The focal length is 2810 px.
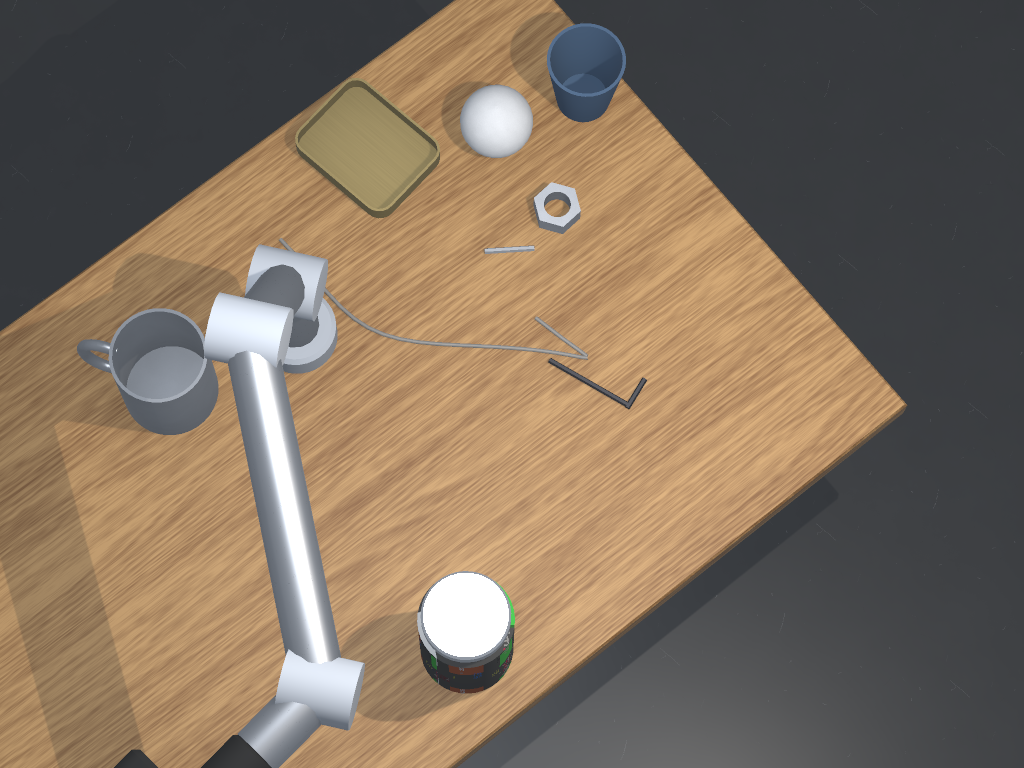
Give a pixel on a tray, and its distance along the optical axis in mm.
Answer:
(367,147), 2585 mm

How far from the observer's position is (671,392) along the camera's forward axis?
2524 millimetres

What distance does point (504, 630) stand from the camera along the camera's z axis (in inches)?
91.11

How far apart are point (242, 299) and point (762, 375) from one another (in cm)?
53.4

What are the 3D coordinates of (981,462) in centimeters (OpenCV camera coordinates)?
(54.1, 9.0, 323.6)

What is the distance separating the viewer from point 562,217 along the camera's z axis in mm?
2549

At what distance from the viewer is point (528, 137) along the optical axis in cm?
255.7

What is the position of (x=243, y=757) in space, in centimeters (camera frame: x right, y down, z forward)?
(-20.6, 28.7, 215.9)

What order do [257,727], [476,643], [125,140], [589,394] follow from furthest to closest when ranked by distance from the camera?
[125,140]
[589,394]
[476,643]
[257,727]

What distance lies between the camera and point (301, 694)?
217.0 centimetres

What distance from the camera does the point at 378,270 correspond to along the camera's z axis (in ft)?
8.382

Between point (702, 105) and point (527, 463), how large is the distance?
3.179ft

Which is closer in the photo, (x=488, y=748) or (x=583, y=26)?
(x=583, y=26)

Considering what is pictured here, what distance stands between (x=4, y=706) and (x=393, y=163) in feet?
1.978

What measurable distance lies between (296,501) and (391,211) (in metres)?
0.444

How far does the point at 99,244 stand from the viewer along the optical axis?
3.301 m

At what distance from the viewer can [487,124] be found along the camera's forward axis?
99.58 inches

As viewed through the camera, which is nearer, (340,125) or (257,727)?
(257,727)
